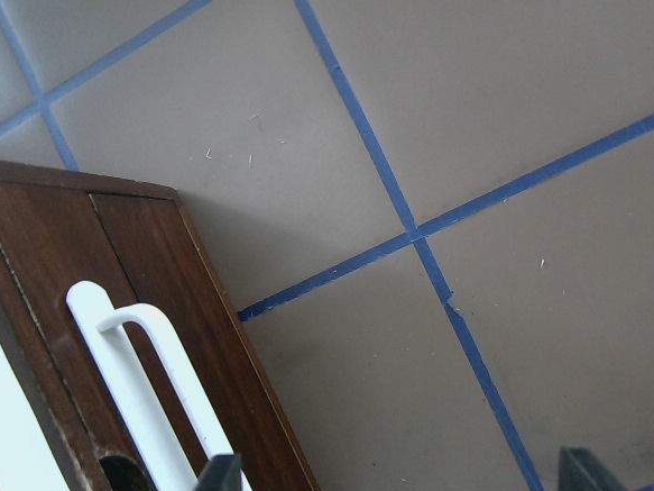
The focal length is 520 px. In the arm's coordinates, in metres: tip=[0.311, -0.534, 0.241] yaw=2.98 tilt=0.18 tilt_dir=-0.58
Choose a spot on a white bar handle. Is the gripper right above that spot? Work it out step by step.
White bar handle: at (100, 320)
Going straight down, the gripper lands at: (429, 336)
Error right in the image ~ -0.153 m
Error up in the image ~ 0.034 m
Image right, in the arm's axes = (cos(yaw), sin(yaw)) = (cos(2.98), sin(2.98)) = (-0.987, 0.161)
Image up, in the arm's axes = (-sin(yaw), cos(yaw)) = (-0.161, -0.987)
Move = error right * image right + error up * image up = -0.153 * (-0.987, 0.161) + 0.034 * (-0.161, -0.987) = (0.146, -0.058) m
Target = tip + move = (0.311, -0.534) + (0.146, -0.058) = (0.457, -0.592) m
Length of the move = sqrt(0.146**2 + (-0.058)**2) = 0.157 m
Lined up (within 0.02 m)? 0.157 >= 0.02, so no
